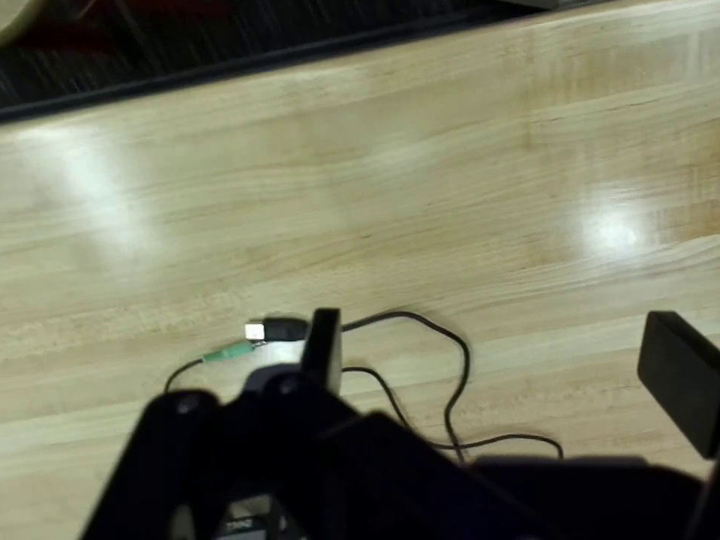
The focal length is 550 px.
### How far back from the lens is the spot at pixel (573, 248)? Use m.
0.364 m.

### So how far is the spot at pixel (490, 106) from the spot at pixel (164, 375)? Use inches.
11.7 in.

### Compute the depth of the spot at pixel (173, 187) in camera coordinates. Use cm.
35.9 cm.

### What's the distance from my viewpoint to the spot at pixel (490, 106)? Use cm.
32.9 cm.

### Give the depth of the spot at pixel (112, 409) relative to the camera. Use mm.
431 mm.

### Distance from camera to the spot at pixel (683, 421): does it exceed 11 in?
No.

